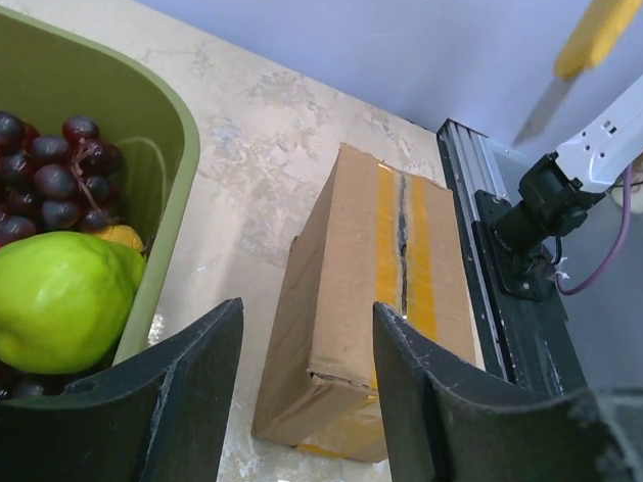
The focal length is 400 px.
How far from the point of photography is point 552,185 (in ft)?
1.594

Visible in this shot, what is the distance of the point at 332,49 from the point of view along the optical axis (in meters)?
0.690

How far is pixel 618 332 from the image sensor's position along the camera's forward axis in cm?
57.7

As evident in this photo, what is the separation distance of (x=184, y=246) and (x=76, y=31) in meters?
0.343

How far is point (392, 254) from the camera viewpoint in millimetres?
278

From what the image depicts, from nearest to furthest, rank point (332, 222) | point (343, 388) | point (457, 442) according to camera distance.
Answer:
point (457, 442)
point (343, 388)
point (332, 222)

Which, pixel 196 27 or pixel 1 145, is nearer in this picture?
pixel 1 145

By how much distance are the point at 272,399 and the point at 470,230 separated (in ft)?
1.432

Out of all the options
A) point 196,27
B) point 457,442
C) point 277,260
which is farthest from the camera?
point 196,27

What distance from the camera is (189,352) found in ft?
0.305

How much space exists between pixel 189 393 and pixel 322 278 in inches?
6.36

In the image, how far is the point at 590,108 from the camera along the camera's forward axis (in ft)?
2.459

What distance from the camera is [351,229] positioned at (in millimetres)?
279

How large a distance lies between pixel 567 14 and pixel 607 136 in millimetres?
327

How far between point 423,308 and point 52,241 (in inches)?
8.42

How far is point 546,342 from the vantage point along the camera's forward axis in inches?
19.55

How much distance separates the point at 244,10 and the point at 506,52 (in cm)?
44.9

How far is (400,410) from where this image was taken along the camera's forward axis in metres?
0.096

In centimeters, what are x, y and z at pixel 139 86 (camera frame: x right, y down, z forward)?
(-11.2, -9.5, 24.5)

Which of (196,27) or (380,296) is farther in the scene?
(196,27)

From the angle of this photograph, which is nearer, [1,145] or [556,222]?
[1,145]

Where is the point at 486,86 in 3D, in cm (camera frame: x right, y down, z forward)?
(30.4, -28.6, 72.7)

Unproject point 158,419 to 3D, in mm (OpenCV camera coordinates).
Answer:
(-30, 33, 72)
